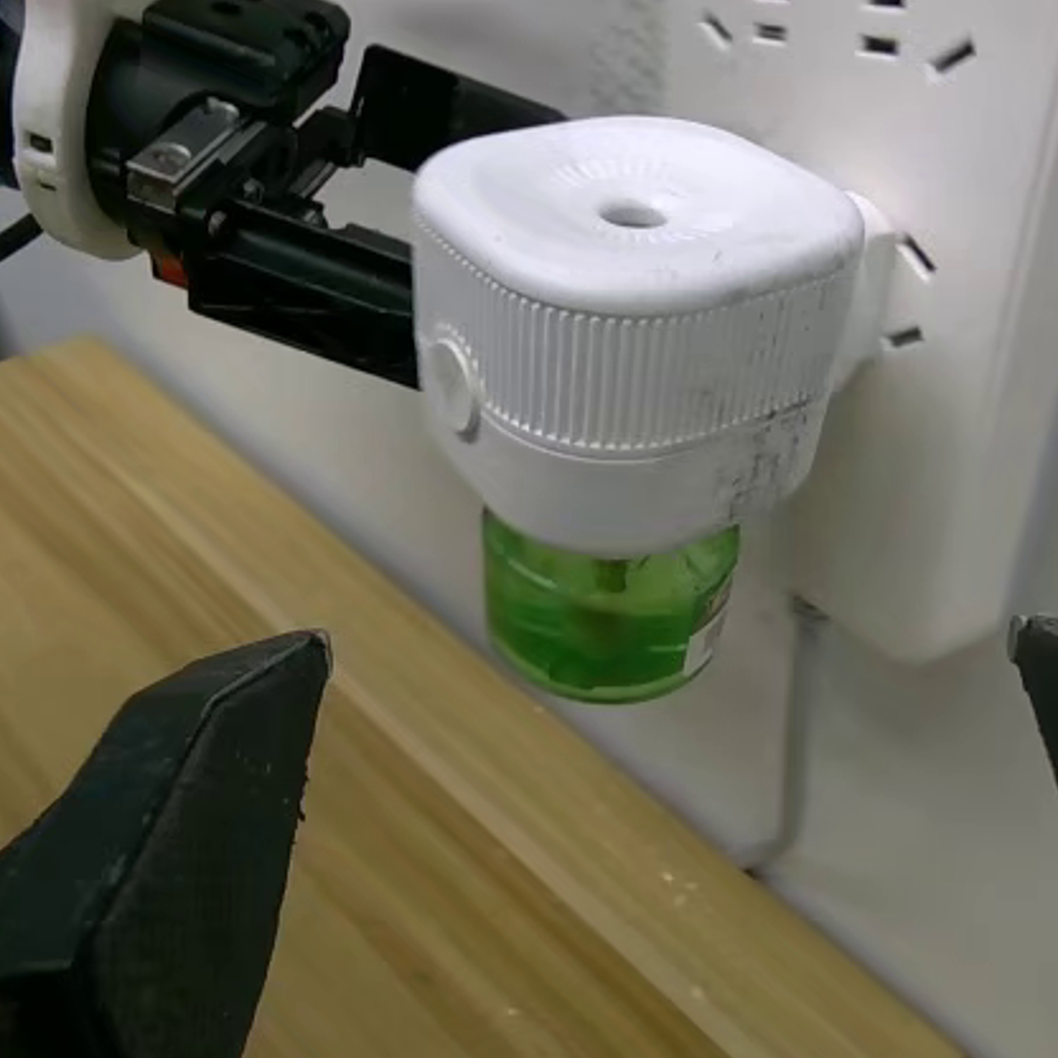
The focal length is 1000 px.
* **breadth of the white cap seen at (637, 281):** 0.061 metres
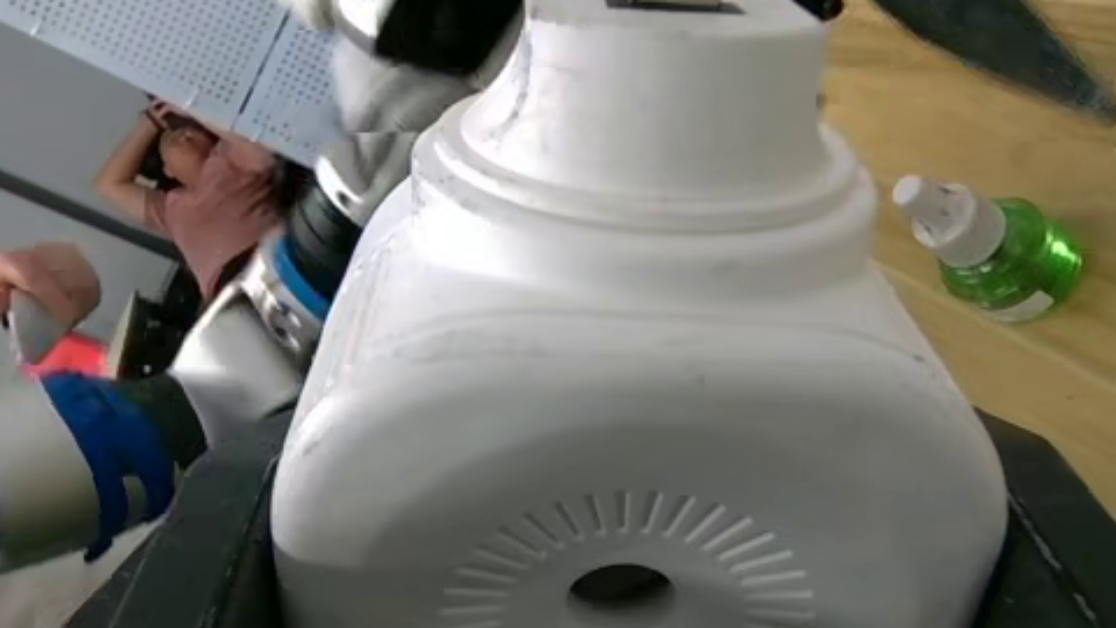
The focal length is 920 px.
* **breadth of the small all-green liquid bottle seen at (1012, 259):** 0.043 metres
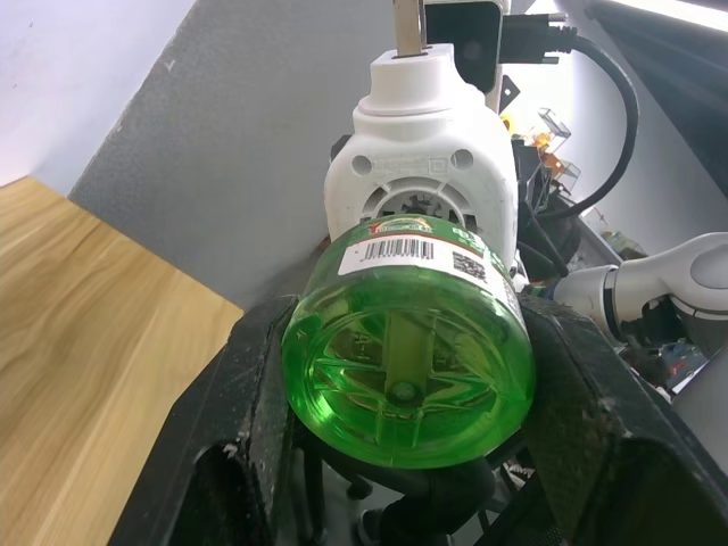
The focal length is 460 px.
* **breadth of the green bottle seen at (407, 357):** 0.040 metres
